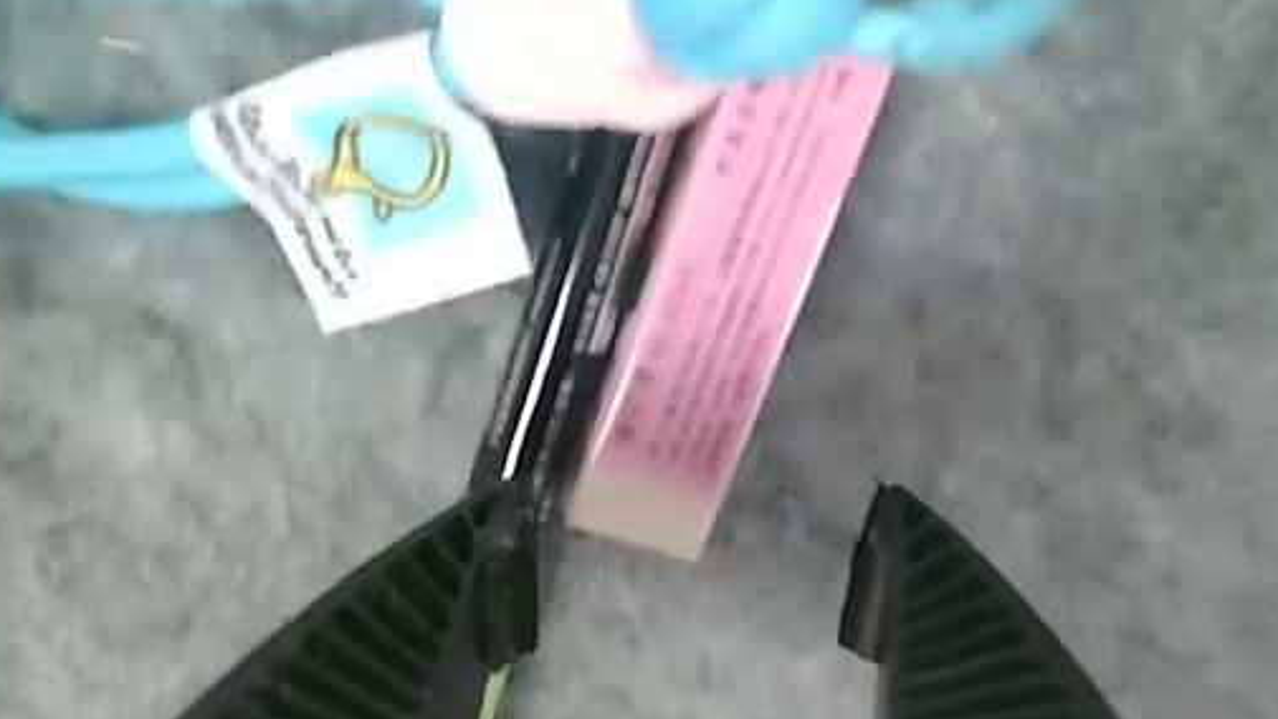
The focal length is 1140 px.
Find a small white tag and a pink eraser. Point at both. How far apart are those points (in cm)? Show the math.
Small white tag: at (350, 191), depth ≈ 12.4 cm
Pink eraser: at (730, 337), depth ≈ 12.1 cm
Difference in the image plane ≈ 4.4 cm
Depth difference = 12.4 − 12.1 = 0.3 cm
Straight-line distance = √(difference in the image plane² + depth difference²) = √(4.4² + 0.3²) = 4.4 cm
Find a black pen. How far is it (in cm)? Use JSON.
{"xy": [565, 337], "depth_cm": 12.7}
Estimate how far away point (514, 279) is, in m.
0.133
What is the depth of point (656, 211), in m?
0.125
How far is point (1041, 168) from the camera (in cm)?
13.2
